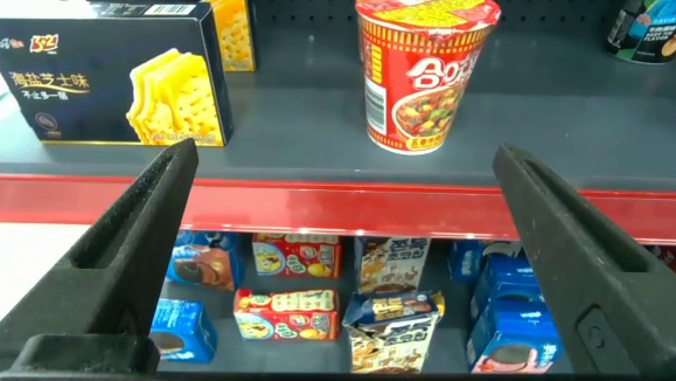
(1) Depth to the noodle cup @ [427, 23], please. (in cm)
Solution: The camera is 22.7 cm from the noodle cup @ [427, 23].
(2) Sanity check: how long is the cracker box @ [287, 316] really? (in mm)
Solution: close to 152 mm
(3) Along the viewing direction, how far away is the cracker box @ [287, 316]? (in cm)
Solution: It's about 56.2 cm away.
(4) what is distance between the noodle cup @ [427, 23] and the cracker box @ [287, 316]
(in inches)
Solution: About 18.1 in.
